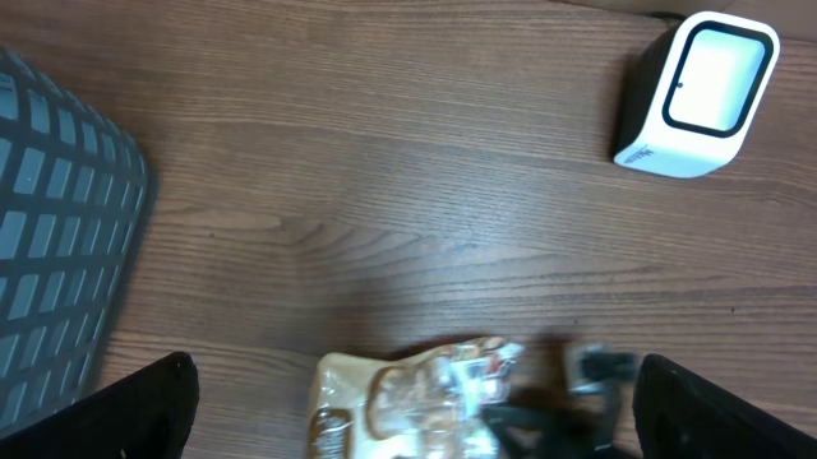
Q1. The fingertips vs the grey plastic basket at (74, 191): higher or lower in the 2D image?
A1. lower

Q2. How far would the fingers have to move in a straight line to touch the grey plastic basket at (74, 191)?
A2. 28.5cm

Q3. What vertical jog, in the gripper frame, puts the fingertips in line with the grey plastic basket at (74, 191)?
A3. 2.2cm down

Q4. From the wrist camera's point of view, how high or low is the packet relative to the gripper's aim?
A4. 22.8cm down

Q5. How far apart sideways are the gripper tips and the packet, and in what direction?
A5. 1.6cm to the left

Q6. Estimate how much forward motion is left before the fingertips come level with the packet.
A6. 18.7cm

